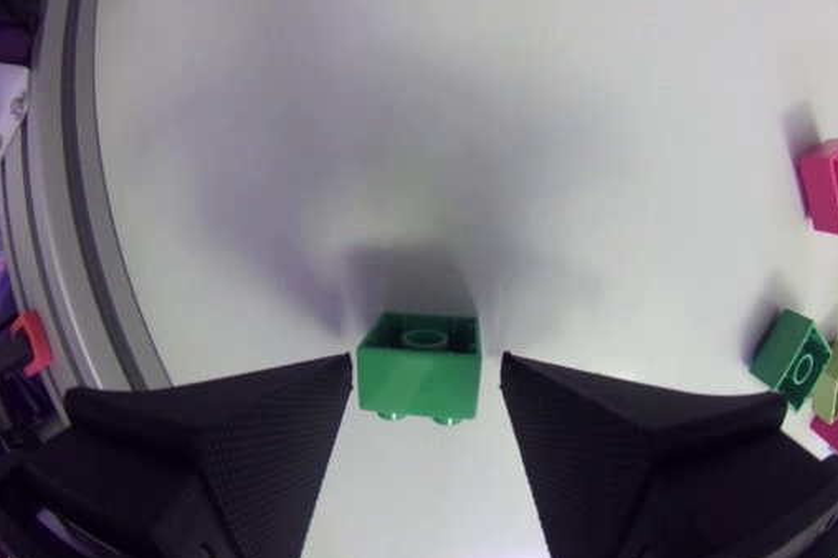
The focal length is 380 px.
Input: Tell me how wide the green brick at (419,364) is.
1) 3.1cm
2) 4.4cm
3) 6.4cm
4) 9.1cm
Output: 1)
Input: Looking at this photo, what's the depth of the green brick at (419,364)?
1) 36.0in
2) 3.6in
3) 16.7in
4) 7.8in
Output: 2)
